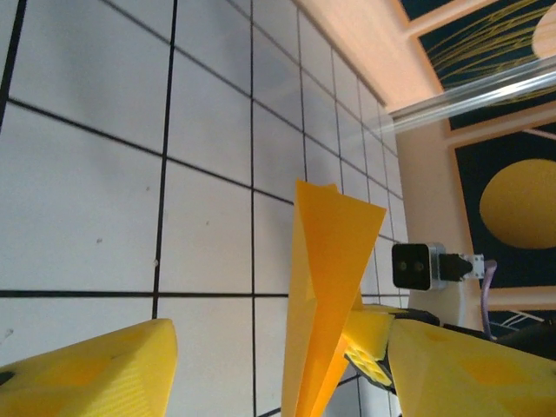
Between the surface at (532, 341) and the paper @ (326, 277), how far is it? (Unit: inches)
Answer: 7.7in
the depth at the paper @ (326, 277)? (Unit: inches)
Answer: 8.7in
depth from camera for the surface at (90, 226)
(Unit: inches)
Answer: 8.0in
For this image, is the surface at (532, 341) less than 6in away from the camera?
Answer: No
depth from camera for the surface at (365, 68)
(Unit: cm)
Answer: 66.8cm
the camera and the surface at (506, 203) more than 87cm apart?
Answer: No
